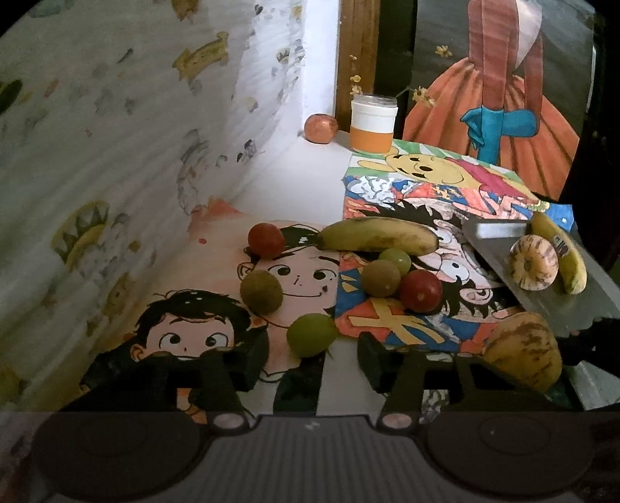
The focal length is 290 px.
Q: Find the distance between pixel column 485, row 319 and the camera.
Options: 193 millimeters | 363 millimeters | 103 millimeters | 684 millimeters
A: 193 millimeters
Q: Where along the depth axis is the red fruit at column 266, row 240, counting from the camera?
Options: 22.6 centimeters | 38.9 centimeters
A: 22.6 centimeters
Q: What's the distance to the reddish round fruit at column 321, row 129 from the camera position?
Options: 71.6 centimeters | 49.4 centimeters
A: 49.4 centimeters
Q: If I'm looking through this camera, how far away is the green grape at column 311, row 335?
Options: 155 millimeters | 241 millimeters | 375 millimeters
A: 155 millimeters
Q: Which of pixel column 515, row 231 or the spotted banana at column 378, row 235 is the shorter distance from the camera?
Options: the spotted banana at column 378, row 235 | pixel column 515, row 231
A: the spotted banana at column 378, row 235
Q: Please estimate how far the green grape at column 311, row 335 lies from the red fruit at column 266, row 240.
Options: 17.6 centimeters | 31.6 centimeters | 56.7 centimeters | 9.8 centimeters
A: 9.8 centimeters
